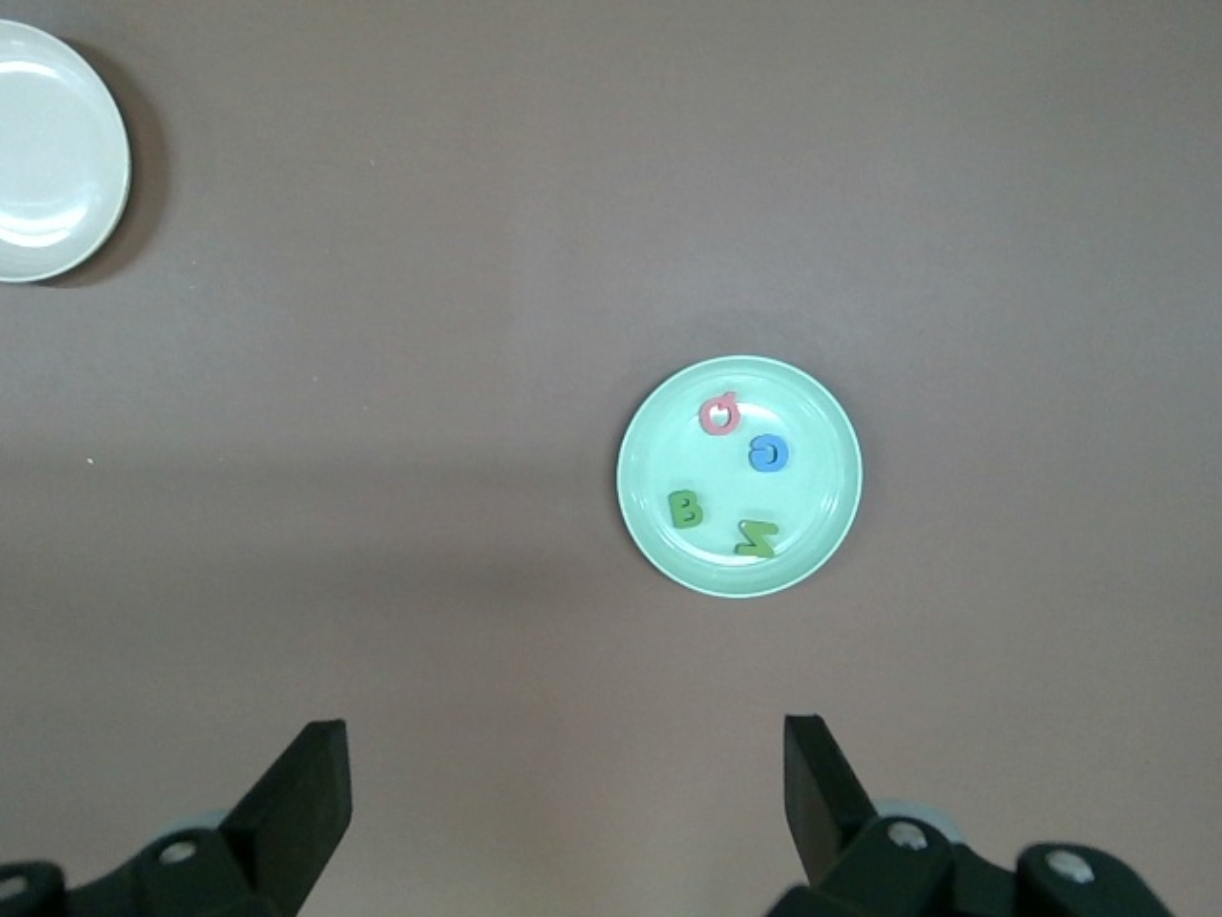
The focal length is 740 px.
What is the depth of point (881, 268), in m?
0.601
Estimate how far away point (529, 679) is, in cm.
64.7
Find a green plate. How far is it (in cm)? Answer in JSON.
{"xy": [739, 457], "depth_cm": 61.9}
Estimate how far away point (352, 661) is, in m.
0.649
